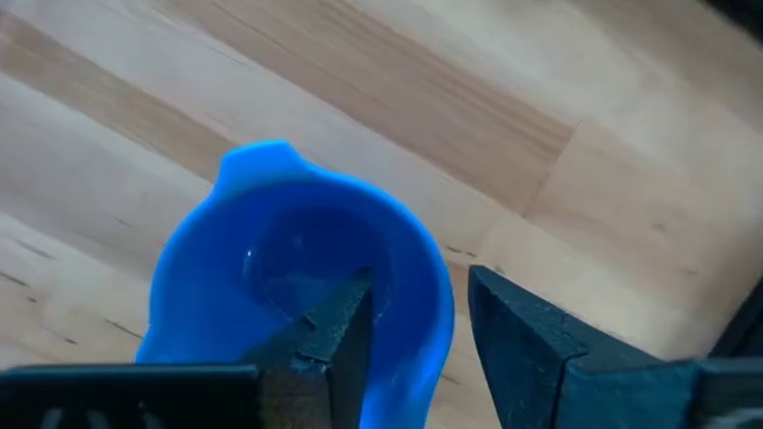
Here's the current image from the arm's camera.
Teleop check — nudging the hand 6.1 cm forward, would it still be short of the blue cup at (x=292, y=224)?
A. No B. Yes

A.

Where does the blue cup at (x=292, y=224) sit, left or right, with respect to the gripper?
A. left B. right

A.

